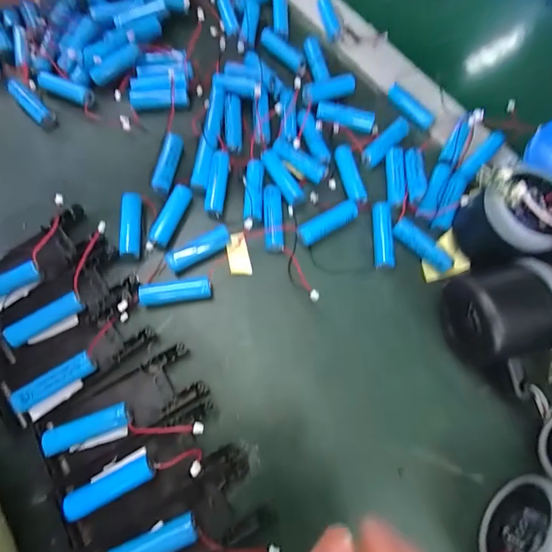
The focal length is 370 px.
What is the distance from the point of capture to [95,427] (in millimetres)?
229

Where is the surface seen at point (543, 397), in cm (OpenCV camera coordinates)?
(16.0, 7.3, 22.5)

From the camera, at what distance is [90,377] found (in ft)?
0.81

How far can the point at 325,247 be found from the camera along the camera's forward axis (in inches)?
11.40

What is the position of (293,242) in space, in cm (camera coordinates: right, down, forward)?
(1.3, -2.6, 28.4)

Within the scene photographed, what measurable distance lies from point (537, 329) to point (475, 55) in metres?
0.67

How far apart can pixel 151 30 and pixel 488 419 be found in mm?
417

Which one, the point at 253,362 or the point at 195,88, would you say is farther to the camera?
the point at 195,88

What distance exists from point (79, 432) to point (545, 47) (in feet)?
2.82

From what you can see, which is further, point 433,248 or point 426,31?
point 426,31

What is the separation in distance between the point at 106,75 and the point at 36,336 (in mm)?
231

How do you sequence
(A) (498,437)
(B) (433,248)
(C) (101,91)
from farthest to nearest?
(C) (101,91) > (B) (433,248) > (A) (498,437)

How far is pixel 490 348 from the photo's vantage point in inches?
9.05

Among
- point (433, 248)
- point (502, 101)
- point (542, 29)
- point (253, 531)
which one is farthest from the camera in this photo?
point (502, 101)

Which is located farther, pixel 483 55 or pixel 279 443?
pixel 483 55

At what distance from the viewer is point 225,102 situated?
0.32 metres

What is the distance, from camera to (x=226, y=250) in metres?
0.28

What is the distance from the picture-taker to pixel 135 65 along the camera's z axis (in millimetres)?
329

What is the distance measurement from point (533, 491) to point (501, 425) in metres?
0.04

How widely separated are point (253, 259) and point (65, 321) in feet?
0.45

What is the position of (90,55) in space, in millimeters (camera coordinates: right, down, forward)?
(-161, -191, 323)

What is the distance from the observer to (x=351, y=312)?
0.28 m

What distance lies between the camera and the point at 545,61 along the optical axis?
66.2 cm
